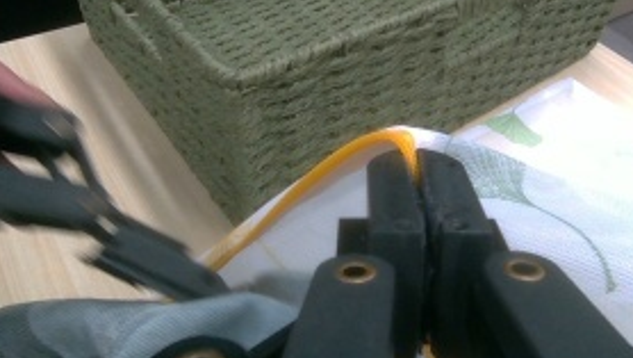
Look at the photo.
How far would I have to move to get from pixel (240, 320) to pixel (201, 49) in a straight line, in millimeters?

145 mm

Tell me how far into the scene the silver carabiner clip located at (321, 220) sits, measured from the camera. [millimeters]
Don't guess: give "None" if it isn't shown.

None

